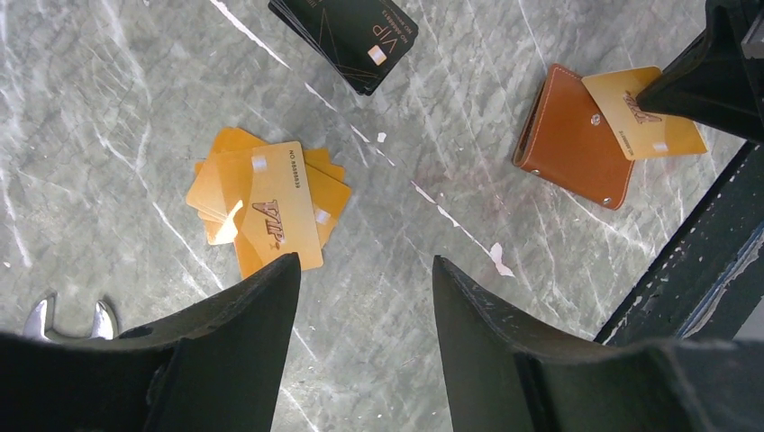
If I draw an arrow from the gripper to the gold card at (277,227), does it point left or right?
left

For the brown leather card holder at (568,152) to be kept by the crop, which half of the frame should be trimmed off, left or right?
left

